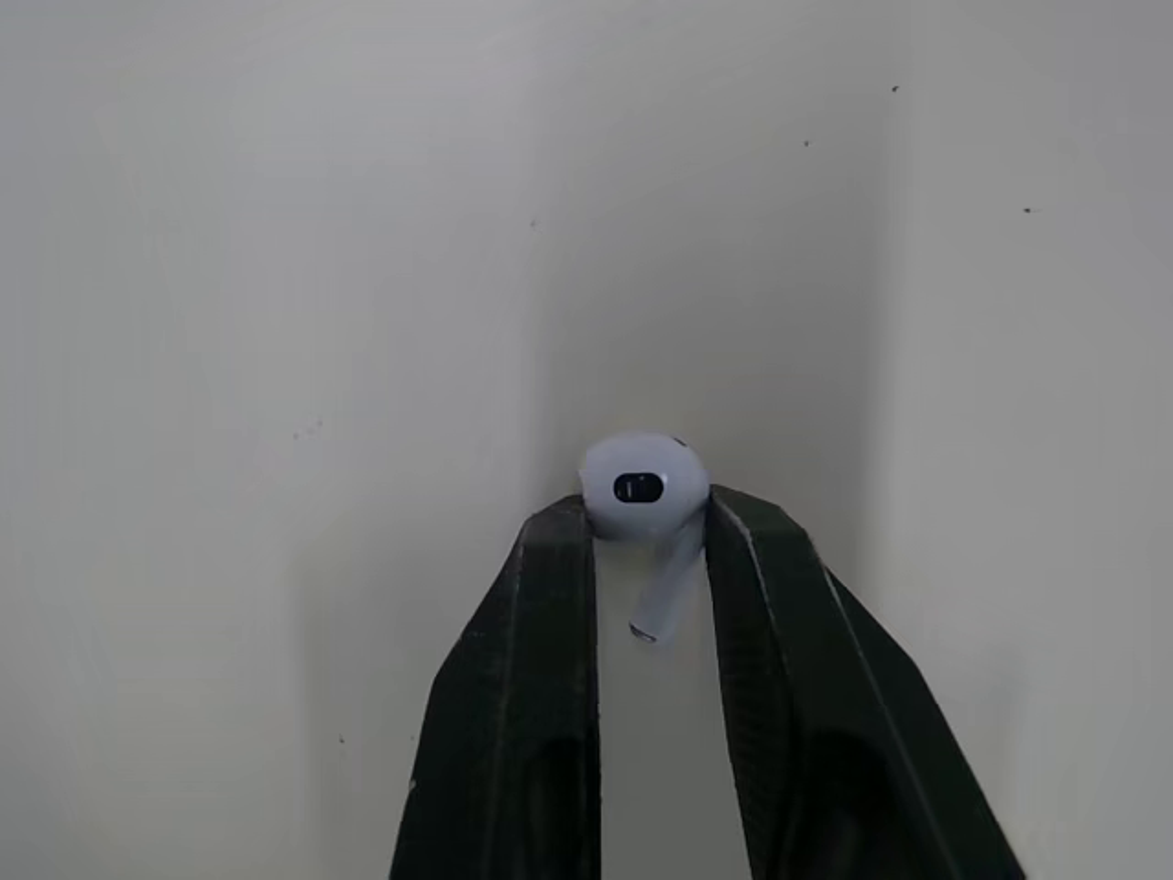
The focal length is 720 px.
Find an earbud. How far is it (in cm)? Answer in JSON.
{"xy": [646, 484], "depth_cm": 9.4}
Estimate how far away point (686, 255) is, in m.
0.10
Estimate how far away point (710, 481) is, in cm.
10.2
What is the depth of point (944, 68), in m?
0.09
